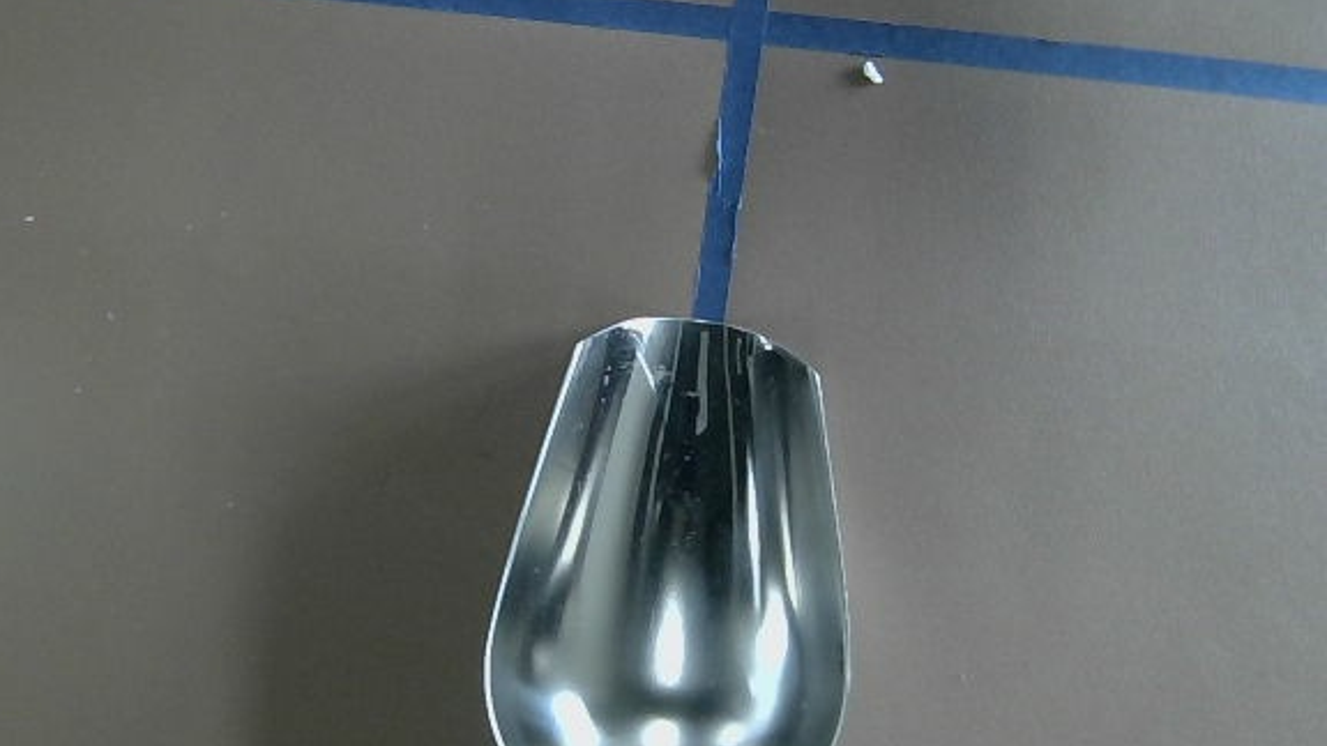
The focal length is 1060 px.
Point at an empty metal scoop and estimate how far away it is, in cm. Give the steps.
Location: (671, 599)
Opposite edges: (487, 642), (846, 642)
Size in pixels = 846 - 487 = 359 px
Actual size ≈ 9.8 cm
Distance from the camera = focal length * actual size / size in pixels = 1060 * 9.8 / 359 = 28.9 cm
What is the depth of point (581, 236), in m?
0.323
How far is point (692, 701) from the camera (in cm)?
29.6
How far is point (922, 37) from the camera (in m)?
0.315
